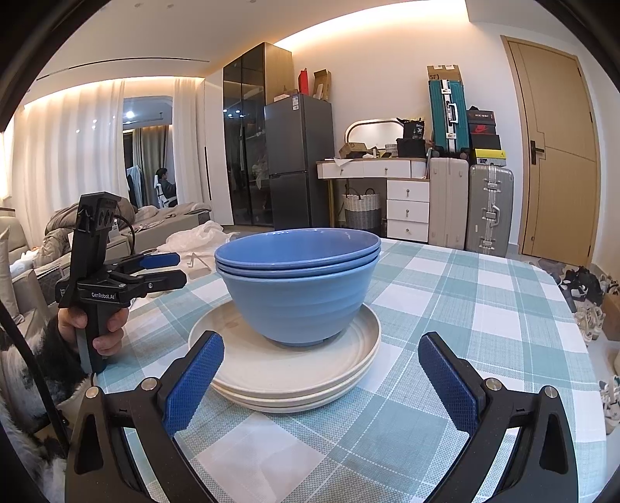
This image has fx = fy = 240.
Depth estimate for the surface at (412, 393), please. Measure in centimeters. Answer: 20.4 cm
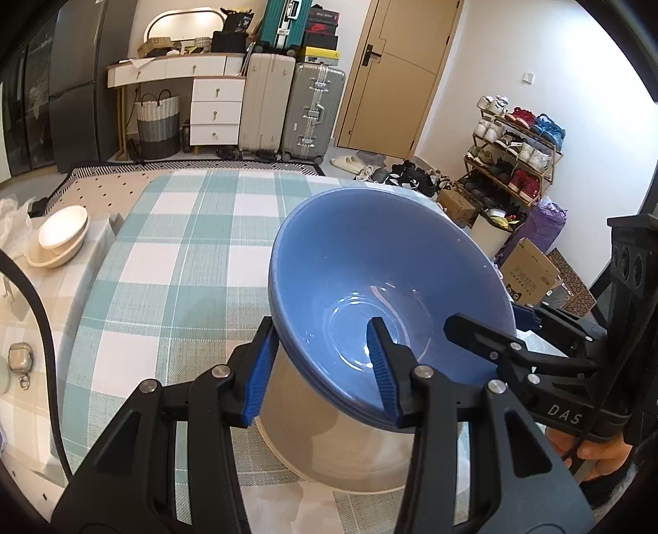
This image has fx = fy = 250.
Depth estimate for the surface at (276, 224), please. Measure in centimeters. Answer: 55.7 cm
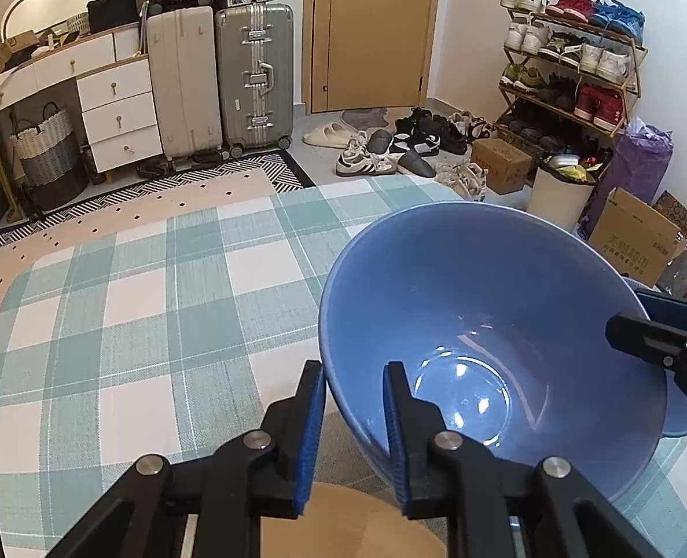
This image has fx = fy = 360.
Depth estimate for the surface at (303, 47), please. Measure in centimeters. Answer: 236.9 cm
